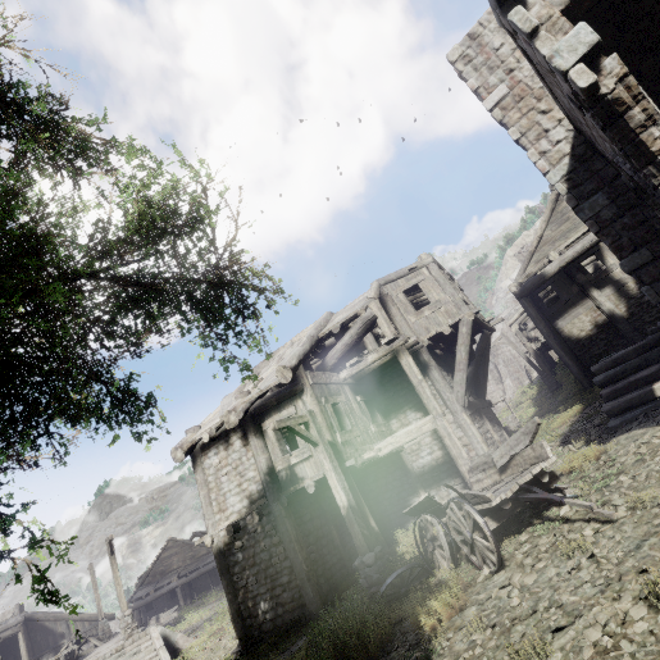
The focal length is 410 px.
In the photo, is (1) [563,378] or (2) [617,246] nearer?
(2) [617,246]

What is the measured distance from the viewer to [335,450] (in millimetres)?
11602

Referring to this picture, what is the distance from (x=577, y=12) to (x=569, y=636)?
739 cm

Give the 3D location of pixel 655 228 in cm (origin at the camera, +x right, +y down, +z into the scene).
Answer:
(735, -229, 924)

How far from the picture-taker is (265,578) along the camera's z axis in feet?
38.7

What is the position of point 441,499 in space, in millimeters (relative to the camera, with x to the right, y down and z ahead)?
(3899, 5938, 14462)

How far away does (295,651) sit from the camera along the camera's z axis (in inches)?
353

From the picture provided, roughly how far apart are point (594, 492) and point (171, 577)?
4334 centimetres

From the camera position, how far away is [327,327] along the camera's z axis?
15.0m

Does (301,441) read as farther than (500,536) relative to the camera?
Yes

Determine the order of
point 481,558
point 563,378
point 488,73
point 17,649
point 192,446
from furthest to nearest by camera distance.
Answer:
point 17,649
point 563,378
point 192,446
point 488,73
point 481,558

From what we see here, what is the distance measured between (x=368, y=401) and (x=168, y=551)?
36808 millimetres

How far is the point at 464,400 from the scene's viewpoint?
48.3 ft

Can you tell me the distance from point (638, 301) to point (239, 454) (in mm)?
18588

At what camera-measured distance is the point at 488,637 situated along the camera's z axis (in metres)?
4.84

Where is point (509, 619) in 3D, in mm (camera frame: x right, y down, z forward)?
(2134, 3453, 4933)

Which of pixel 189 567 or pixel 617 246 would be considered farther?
pixel 189 567

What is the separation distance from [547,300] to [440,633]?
98.9 ft

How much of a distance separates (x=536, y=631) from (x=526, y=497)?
2.84m

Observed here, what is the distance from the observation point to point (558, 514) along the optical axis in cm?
698

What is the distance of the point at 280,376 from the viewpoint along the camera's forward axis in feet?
39.3

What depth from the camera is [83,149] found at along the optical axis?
160 inches

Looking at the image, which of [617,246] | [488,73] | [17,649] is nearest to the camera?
[617,246]
